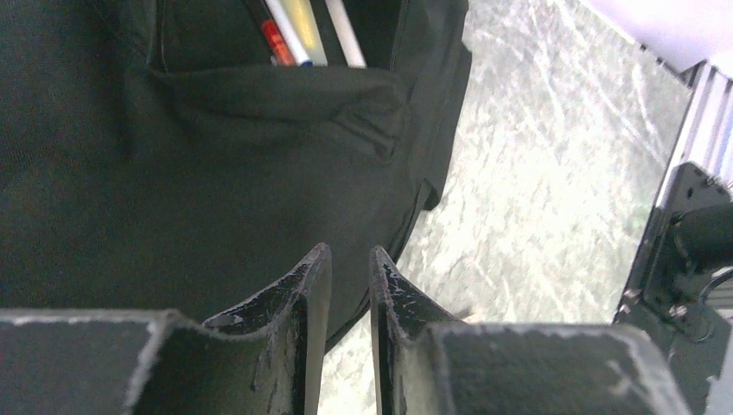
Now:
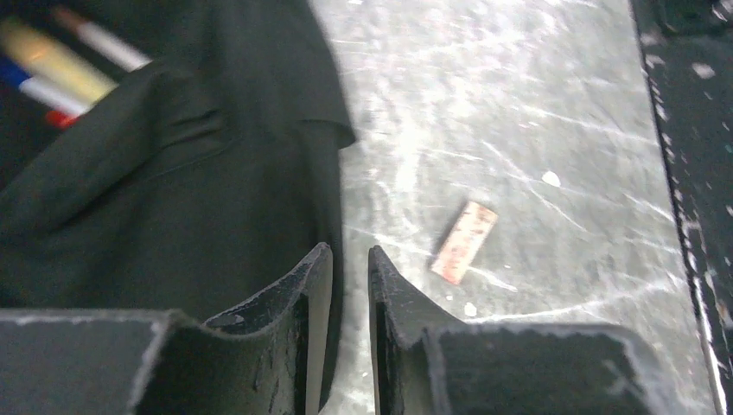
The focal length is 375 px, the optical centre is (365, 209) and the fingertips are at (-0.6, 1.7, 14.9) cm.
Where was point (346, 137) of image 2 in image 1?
[430, 203]
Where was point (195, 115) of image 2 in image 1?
[386, 131]
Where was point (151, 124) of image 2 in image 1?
[344, 104]
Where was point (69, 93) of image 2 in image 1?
[295, 30]
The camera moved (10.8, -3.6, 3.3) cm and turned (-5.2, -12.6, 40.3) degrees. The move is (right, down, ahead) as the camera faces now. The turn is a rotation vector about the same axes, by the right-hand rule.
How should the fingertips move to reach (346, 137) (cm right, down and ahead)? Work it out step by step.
In image 1: (430, 203)
Lens distortion: small
Without the rotation = (430, 203) rotated by (5.2, 12.6, -40.3) degrees = (481, 97)
Parallax in x = 481 - 346 = 135 px
Pixels from centre = 481 - 365 = 116 px
Depth = (focal length * move right - pixels from centre * move ahead) / parallax = (375 * 10.8 - 116 * 3.3) / 135 = (4050 - 382.8) / 135 = 3667.2 / 135 = 27.2 cm
Right of the camera = (x - centre x) * depth / focal length = (346 - 365) * 27.2 / 375 = -1.4 cm
Down from the camera = (y - centre y) * depth / focal length = (137 - 209) * 27.2 / 375 = -5.2 cm
Offset = (right, down, depth) - fingertips = (-1.4, -5.2, 27.2) - (-0.6, 1.7, 14.9) = (-0.8, -6.9, 12.3) cm
Between the fingers? no
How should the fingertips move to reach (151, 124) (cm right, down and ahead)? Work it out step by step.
In image 1: (344, 104)
Lens distortion: small
Without the rotation = (344, 104) rotated by (5.2, 12.6, -40.3) degrees = (345, 82)
Parallax in x = 345 - 151 = 194 px
Pixels from centre = 345 - 365 = -20 px
Depth = (focal length * move right - pixels from centre * move ahead) / parallax = (375 * 10.8 - (-20) * 3.3) / 194 = (4050 - (-66)) / 194 = 4116 / 194 = 21.2 cm
Right of the camera = (x - centre x) * depth / focal length = (151 - 365) * 21.2 / 375 = -12.1 cm
Down from the camera = (y - centre y) * depth / focal length = (124 - 209) * 21.2 / 375 = -4.8 cm
Offset = (right, down, depth) - fingertips = (-12.1, -4.8, 21.2) - (-0.6, 1.7, 14.9) = (-11.5, -6.5, 6.3) cm
Between the fingers? no
